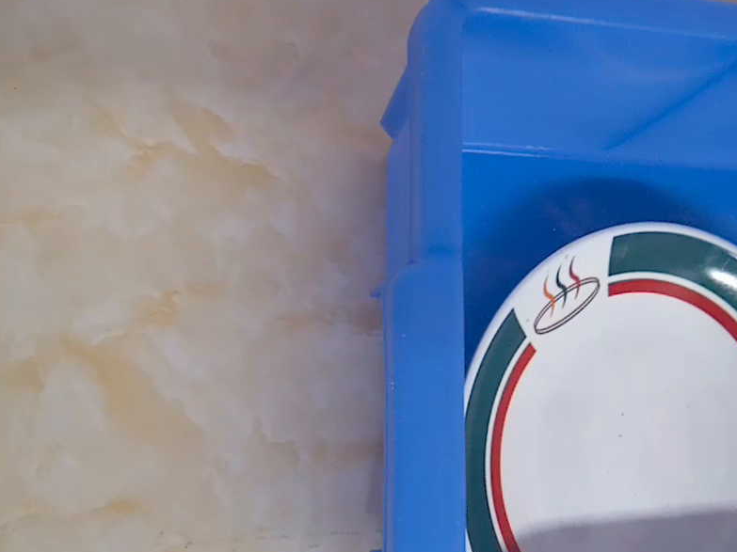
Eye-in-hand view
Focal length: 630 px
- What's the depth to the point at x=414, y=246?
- 0.18 m.
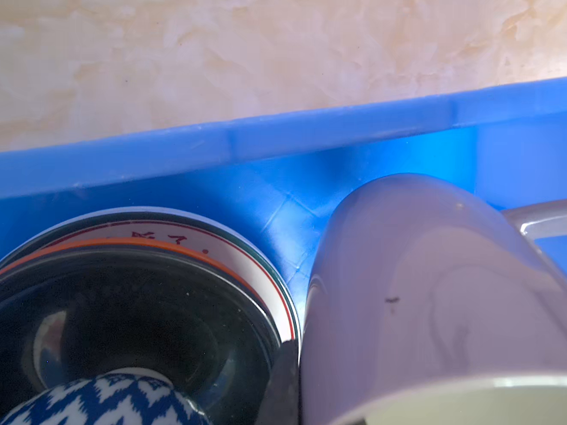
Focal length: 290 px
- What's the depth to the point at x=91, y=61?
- 0.16 m.
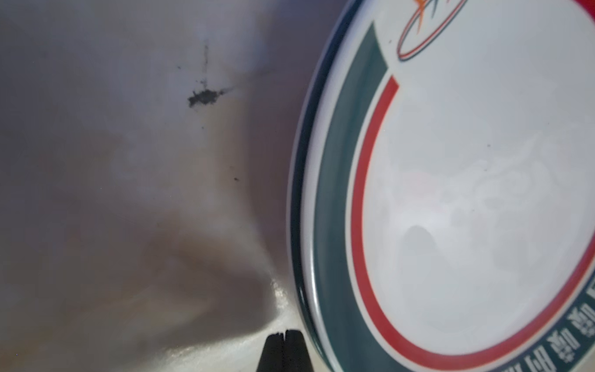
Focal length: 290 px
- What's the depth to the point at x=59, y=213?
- 0.07 m.
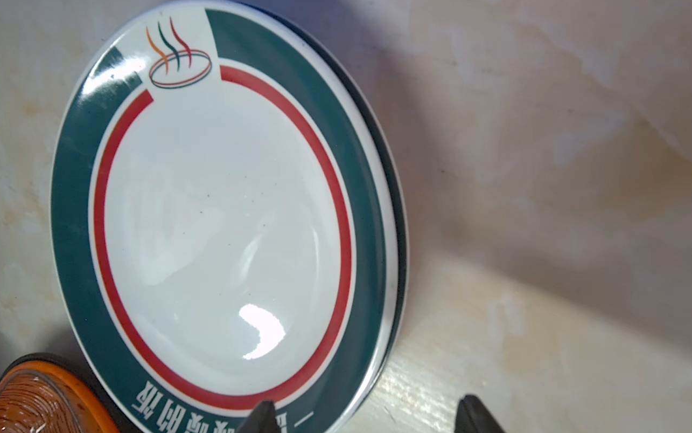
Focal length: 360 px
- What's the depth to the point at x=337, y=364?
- 0.14 m.
